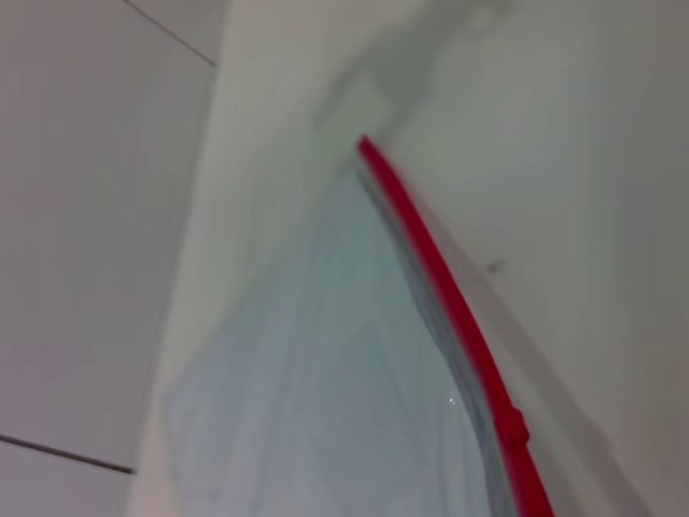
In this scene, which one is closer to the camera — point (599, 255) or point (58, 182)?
point (599, 255)

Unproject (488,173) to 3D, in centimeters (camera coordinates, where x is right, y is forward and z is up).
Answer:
(6.7, 29.4, 3.9)

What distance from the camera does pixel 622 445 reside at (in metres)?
0.212

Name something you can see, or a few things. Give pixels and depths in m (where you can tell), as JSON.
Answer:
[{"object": "zipper", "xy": [452, 312]}, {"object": "bag", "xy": [324, 400], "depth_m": 0.333}]

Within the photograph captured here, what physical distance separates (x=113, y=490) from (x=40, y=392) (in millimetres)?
78

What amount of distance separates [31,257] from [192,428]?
153 millimetres

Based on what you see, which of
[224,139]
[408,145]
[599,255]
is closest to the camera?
[599,255]

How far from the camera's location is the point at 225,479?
1.222ft

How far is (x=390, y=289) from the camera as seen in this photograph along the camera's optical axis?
0.328 metres

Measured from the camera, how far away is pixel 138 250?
19.42 inches

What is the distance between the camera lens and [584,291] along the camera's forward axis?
0.779 feet

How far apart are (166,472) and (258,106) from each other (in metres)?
0.283

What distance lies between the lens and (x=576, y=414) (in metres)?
0.226

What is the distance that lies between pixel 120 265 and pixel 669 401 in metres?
0.379

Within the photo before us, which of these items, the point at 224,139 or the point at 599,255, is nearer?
the point at 599,255

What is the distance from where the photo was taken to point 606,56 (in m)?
0.268

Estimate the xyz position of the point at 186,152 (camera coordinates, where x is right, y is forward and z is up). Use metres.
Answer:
(-0.128, 0.558, 0.092)

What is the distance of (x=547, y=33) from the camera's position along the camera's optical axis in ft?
0.972
